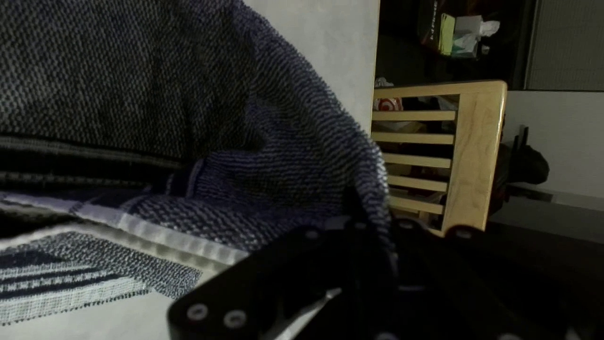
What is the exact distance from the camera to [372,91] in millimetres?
584

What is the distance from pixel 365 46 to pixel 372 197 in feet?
1.47

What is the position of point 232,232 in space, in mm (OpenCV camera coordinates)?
(-29, 26, 146)

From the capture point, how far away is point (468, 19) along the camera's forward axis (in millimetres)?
2167

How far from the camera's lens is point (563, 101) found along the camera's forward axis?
126.59 inches

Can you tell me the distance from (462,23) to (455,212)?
168.7 cm

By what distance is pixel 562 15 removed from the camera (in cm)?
314.6

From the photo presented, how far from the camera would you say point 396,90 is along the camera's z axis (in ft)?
3.19

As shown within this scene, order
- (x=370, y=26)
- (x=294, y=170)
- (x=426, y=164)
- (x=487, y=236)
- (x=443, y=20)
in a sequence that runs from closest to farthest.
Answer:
(x=487, y=236)
(x=294, y=170)
(x=370, y=26)
(x=426, y=164)
(x=443, y=20)

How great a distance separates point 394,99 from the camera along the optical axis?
3.322 feet

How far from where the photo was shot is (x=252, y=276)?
9.8cm

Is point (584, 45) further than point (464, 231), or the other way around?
point (584, 45)

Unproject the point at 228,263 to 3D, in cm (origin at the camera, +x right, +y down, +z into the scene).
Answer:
(-2.9, 3.7, 14.0)

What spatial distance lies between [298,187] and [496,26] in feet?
8.33

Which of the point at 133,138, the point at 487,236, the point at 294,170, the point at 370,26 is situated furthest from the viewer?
the point at 370,26

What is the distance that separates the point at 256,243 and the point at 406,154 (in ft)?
3.15

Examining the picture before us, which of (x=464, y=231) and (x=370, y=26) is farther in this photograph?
(x=370, y=26)

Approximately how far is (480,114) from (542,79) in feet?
10.34

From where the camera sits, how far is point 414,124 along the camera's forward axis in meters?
1.01

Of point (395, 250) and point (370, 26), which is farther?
point (370, 26)

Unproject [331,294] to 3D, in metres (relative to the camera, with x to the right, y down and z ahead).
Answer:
(0.011, 0.045, 0.128)

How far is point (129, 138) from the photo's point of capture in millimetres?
221

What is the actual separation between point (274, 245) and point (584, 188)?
4.09 m
